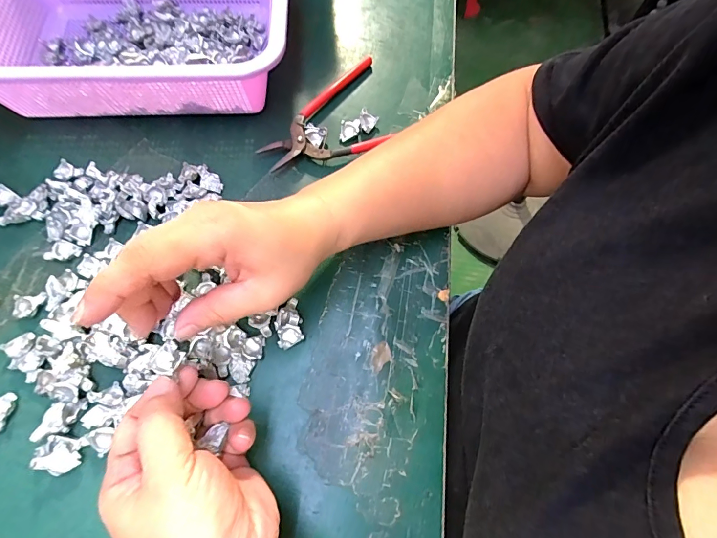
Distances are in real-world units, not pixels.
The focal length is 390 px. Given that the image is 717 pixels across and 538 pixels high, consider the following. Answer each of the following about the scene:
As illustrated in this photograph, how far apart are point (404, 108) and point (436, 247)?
144 mm

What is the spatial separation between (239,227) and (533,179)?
231 mm

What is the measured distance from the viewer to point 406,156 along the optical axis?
0.880 ft

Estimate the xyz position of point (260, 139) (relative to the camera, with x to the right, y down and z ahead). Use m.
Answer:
(-0.087, -0.115, 0.346)

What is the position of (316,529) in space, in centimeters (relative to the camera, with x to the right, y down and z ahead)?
(-2.5, 16.0, 24.0)

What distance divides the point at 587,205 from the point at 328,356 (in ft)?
0.610

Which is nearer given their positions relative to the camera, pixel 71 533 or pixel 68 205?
pixel 71 533

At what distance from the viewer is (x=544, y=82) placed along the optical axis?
0.264 meters

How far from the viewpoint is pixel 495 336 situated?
0.719 feet

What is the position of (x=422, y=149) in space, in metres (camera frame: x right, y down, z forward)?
(0.044, -0.082, 0.270)

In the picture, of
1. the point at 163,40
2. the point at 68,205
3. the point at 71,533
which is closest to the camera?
the point at 71,533

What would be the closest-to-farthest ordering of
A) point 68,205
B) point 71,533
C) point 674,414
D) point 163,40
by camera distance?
point 674,414 → point 71,533 → point 68,205 → point 163,40

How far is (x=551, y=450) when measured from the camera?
167mm

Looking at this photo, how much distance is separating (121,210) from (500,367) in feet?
0.967

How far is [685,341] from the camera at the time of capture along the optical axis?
14.5cm

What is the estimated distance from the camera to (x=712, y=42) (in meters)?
0.163

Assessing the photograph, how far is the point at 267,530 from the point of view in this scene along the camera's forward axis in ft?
0.630

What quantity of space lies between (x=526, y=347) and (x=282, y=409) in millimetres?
162

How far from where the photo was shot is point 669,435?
14.2 cm

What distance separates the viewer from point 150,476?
0.568 ft

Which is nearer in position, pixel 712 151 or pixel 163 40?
pixel 712 151

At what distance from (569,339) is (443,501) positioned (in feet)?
0.472

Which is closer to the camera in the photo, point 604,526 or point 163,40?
point 604,526
